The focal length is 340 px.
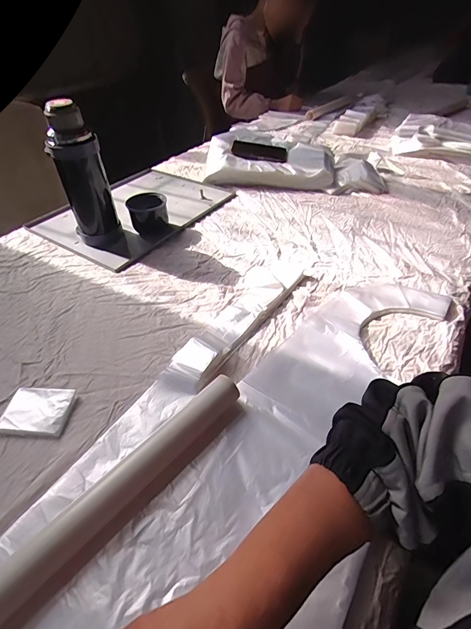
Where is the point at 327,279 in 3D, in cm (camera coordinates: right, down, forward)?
(17.6, -6.8, 65.4)

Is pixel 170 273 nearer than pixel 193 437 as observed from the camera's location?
No

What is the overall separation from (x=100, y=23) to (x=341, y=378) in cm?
214.5

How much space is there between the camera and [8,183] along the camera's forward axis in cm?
116.0

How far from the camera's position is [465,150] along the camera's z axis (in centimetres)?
107.7

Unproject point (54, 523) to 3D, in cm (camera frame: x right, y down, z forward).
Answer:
(-18.2, 21.0, 34.3)

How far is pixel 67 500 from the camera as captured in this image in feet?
1.217

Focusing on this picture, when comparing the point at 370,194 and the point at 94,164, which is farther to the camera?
the point at 370,194

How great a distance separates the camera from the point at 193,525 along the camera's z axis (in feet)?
1.167

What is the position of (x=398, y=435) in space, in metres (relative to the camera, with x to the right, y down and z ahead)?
(0.125, 0.092, 0.261)

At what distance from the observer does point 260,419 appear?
0.440 m

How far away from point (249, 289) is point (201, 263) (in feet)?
0.440

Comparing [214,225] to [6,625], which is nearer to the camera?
[6,625]

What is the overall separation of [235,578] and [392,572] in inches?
7.93

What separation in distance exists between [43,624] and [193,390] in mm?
261

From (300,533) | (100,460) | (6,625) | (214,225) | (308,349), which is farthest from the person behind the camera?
(214,225)

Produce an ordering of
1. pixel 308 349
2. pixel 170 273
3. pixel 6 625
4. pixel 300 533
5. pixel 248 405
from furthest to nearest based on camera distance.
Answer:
1. pixel 170 273
2. pixel 308 349
3. pixel 248 405
4. pixel 6 625
5. pixel 300 533

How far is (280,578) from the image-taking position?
227 millimetres

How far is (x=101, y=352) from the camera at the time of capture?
21.03 inches

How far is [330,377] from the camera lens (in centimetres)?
48.8

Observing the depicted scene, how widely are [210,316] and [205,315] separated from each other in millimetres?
11

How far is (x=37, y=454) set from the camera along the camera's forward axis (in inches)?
16.55

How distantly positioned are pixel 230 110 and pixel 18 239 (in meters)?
1.238
